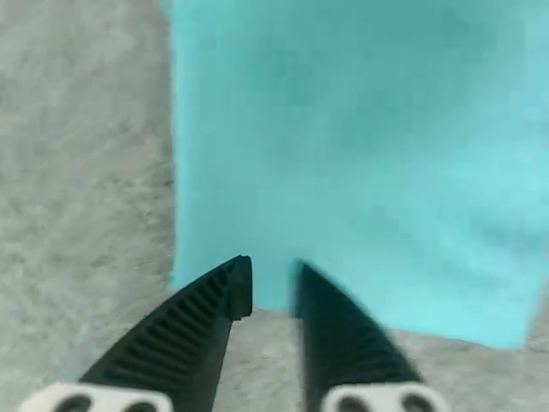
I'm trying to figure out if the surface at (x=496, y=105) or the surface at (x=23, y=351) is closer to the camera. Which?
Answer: The surface at (x=496, y=105)
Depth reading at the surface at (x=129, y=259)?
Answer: 7 inches
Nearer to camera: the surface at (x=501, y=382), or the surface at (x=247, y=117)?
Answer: The surface at (x=247, y=117)
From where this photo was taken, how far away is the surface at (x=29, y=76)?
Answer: 6 inches
